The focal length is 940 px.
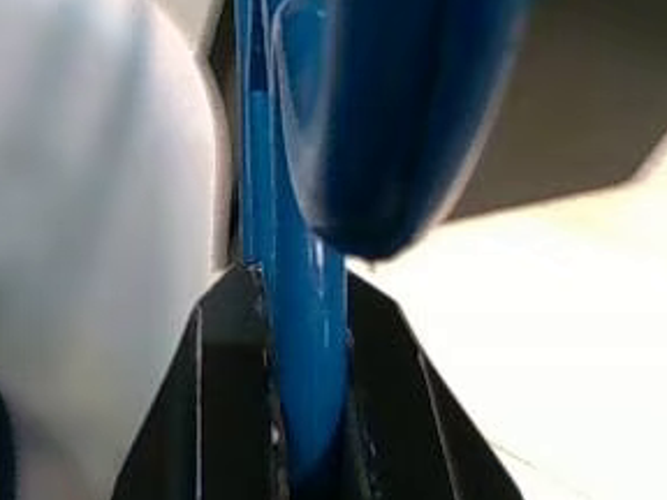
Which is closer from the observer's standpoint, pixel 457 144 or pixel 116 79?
pixel 457 144

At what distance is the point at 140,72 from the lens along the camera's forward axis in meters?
0.31

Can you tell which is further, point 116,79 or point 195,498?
point 116,79

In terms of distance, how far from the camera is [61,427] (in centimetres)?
29.1

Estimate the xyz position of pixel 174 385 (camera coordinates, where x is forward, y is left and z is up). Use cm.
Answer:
(7.6, 1.3, -1.1)

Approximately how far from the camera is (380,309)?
84mm

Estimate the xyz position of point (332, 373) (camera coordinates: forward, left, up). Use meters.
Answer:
(0.078, 0.000, -0.010)

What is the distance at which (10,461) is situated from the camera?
0.27 m

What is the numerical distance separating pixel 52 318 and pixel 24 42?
9.7 cm

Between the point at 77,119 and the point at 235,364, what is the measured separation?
9.94 inches

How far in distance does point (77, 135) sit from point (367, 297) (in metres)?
0.25

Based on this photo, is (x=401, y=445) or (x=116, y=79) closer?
(x=401, y=445)

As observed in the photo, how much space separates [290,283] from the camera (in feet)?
0.27

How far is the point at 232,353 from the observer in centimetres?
7.8

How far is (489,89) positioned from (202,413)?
33mm

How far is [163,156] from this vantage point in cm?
30.9

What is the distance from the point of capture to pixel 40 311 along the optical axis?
0.982ft

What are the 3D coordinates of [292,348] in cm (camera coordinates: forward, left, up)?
(7.9, 0.3, -0.8)

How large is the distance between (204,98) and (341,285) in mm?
247

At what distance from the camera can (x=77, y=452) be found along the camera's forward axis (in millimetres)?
292
